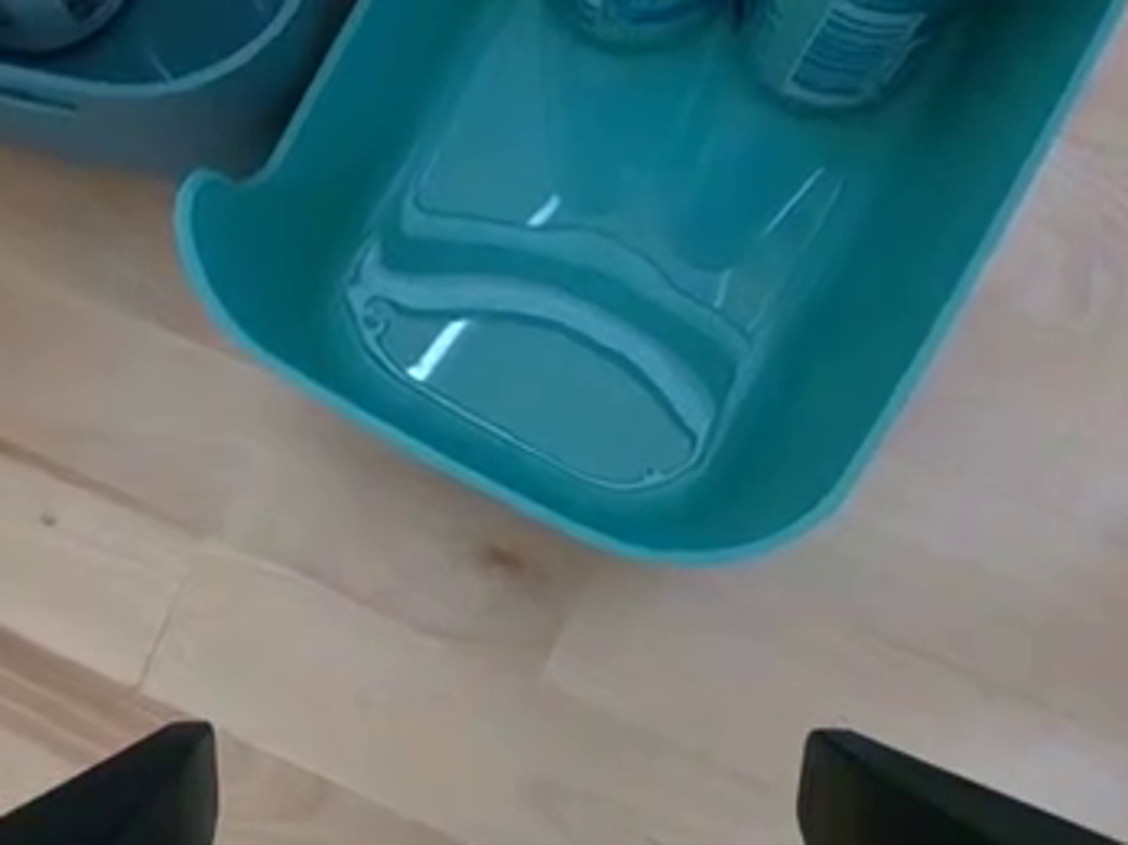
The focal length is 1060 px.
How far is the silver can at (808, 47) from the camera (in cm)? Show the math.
Real size ≈ 4.2 cm
Edges: (746, 47), (924, 47)
Size in the image = 924 − 746 = 178 px
Distance from the camera = focal length × real size / size in the image = 1060 × 4.2 / 178 = 25.0 cm
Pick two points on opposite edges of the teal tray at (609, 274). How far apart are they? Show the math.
Real size ≈ 15.0 cm
Edges: (190, 273), (976, 273)
Size in the image = 976 − 190 = 786 px
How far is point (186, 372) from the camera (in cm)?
29.1
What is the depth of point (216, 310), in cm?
20.7
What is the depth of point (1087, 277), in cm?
27.3
